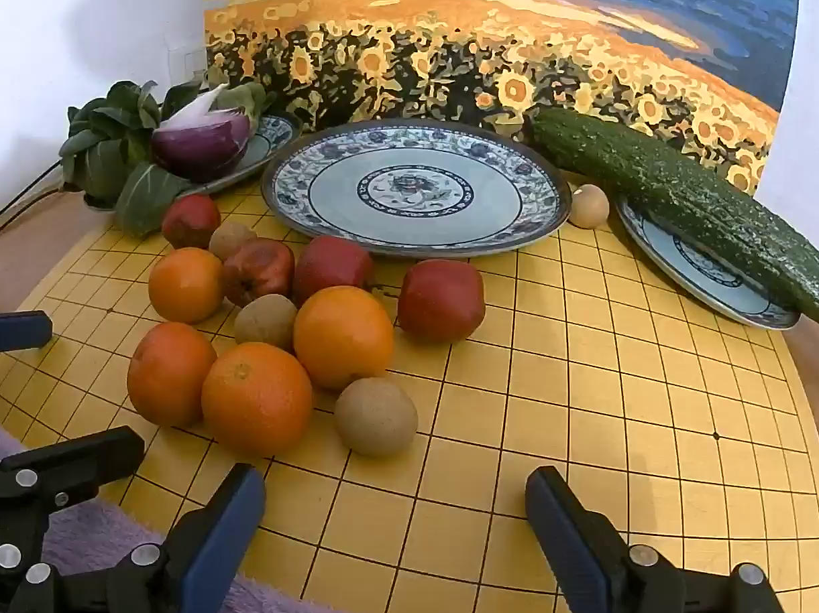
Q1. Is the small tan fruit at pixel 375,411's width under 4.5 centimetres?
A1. yep

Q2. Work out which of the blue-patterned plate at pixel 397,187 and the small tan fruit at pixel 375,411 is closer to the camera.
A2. small tan fruit

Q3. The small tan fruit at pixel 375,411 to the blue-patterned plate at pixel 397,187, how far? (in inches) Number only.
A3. 6.4

